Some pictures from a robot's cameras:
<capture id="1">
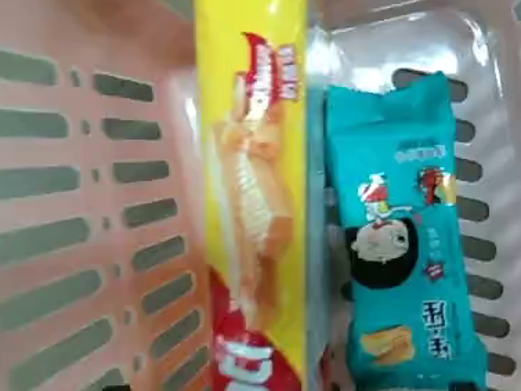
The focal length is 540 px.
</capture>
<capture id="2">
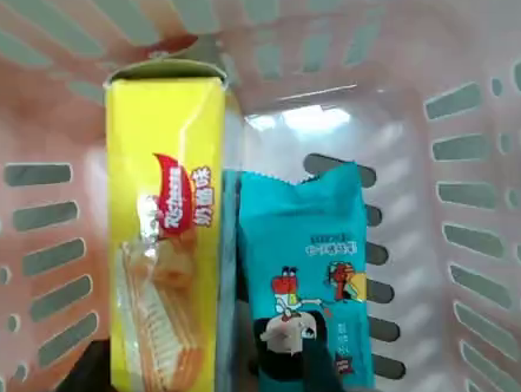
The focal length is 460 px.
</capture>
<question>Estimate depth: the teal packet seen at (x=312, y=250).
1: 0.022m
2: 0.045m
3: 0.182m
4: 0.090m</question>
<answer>3</answer>
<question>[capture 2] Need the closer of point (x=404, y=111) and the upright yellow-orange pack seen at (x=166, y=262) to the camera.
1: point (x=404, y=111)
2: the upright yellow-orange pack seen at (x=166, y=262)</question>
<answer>2</answer>
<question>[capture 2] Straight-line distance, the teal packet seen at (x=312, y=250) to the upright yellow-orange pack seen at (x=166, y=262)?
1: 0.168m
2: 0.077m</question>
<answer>2</answer>
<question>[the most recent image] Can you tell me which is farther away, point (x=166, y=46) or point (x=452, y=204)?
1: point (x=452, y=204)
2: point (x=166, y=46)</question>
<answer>1</answer>
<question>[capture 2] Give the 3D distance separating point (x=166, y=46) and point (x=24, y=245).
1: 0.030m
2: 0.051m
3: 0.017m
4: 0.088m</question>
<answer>4</answer>
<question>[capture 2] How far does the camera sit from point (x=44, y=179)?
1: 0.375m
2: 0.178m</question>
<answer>2</answer>
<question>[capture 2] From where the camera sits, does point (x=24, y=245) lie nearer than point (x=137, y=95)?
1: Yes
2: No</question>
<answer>2</answer>
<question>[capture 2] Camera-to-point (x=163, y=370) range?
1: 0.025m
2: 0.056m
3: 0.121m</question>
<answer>3</answer>
